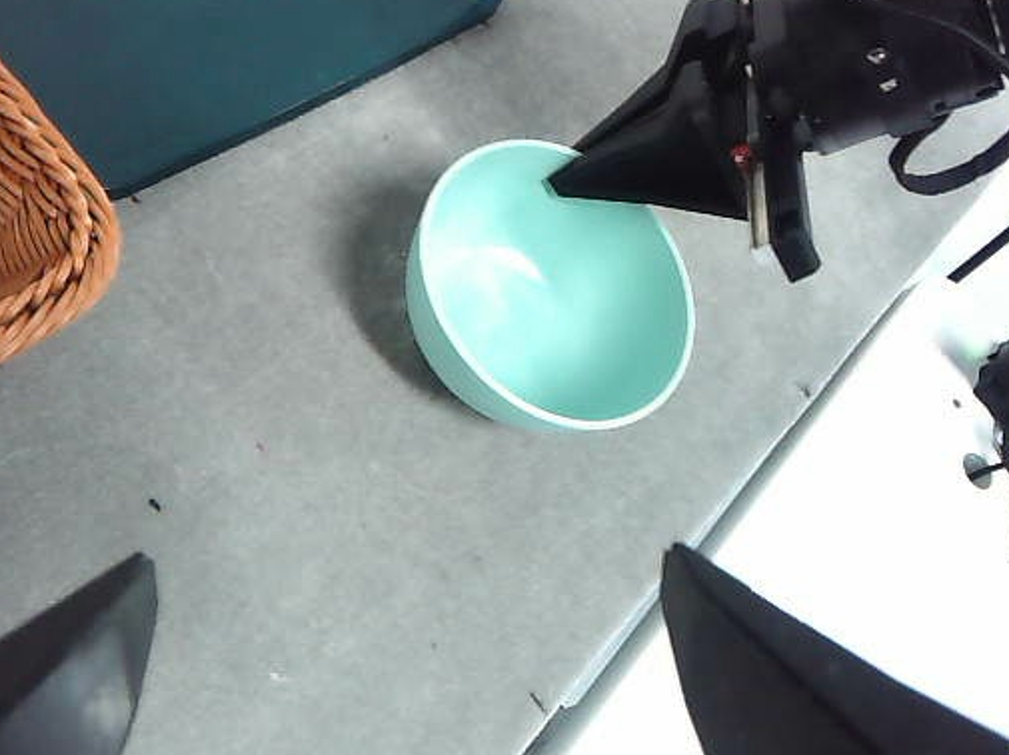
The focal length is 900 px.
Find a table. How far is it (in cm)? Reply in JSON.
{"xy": [318, 536], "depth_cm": 33.3}
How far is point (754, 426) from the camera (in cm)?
43.3
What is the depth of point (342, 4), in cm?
43.2
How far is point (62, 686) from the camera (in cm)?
9.5
